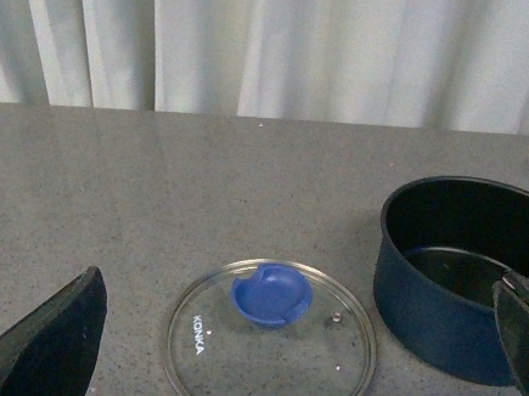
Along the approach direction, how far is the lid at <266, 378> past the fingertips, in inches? 6.3
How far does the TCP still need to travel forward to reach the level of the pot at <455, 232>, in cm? 30.4
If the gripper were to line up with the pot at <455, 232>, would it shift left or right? right
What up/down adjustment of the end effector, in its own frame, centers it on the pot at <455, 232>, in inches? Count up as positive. -8.0
